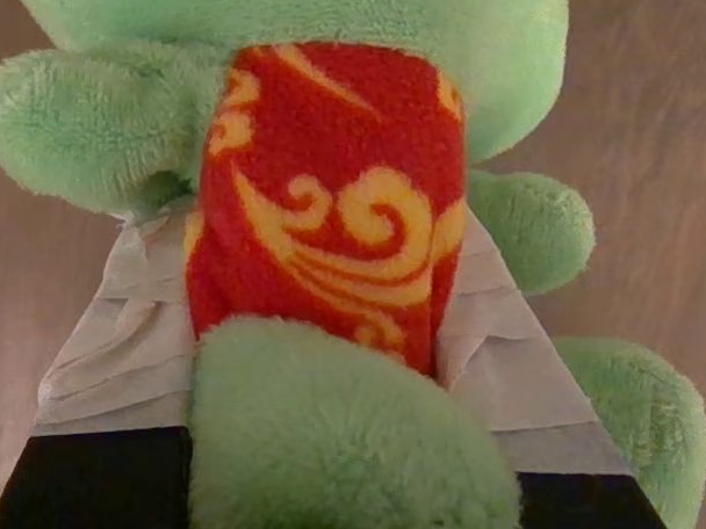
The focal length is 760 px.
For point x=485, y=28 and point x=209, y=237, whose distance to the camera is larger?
Point x=485, y=28.
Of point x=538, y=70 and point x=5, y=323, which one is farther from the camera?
Point x=5, y=323.
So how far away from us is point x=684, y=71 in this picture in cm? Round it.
82 cm.
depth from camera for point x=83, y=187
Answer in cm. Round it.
8 cm.
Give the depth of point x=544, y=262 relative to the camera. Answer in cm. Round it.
12 cm.
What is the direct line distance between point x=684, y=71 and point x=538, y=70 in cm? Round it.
78 cm.
